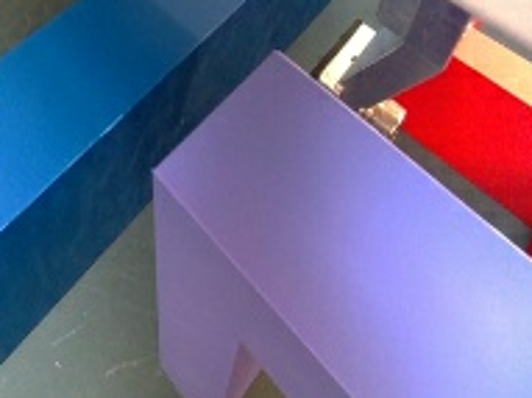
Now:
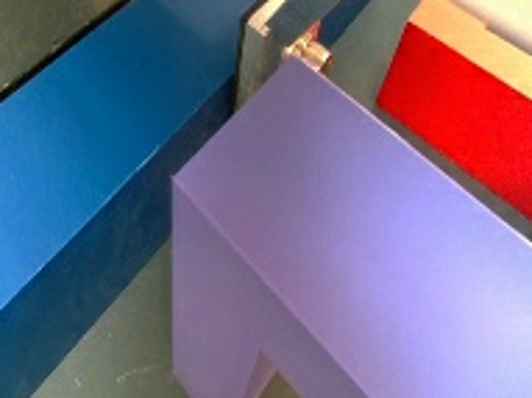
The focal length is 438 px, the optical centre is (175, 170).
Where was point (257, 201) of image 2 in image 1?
[236, 195]
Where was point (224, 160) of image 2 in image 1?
[205, 154]
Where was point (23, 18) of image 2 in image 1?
[15, 14]
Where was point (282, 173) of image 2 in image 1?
[262, 168]
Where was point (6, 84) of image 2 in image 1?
out of view
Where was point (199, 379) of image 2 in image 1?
[185, 373]
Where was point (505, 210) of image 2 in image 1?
[491, 208]
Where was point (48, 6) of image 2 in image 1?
[41, 4]
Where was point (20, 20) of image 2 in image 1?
[13, 17]
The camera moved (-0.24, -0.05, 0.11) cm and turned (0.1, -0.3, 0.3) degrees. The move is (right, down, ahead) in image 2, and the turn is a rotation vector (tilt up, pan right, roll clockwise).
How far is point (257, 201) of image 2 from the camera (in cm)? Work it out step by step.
Same point in image 1: (236, 195)
Lens distortion: small, but non-square pixels can throw off triangulation
Depth ~ 6.2 cm
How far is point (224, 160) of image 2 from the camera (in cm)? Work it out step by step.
Same point in image 1: (205, 154)
Lens distortion: small
Corrected for the turn = (205, 154) rotated by (-0.1, 0.3, -0.3) degrees = (207, 155)
Disparity in x = 207 - 224 = -17 px
Pixels from centre = 207 - 175 = 32 px
Depth = (focal length * move right - pixels from centre * move ahead) / disparity = (438 * (-0.24) - 32 * 0.11) / (-17) = (-105.12 - 3.52) / (-17) = -108.64 / (-17) = 6.4 cm
